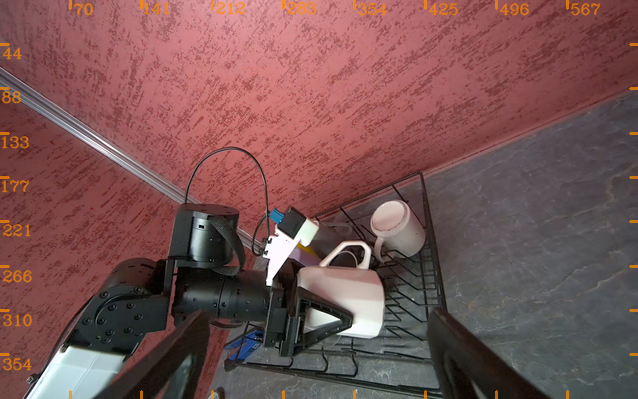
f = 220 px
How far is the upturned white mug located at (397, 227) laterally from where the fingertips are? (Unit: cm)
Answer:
Right by 15.4 cm
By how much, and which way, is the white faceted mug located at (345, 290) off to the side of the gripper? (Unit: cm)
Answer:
Right by 4.0 cm
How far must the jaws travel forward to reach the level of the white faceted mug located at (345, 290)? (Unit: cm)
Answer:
Approx. 13.7 cm
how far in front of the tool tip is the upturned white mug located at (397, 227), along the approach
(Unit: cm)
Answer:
Approx. 27.6 cm
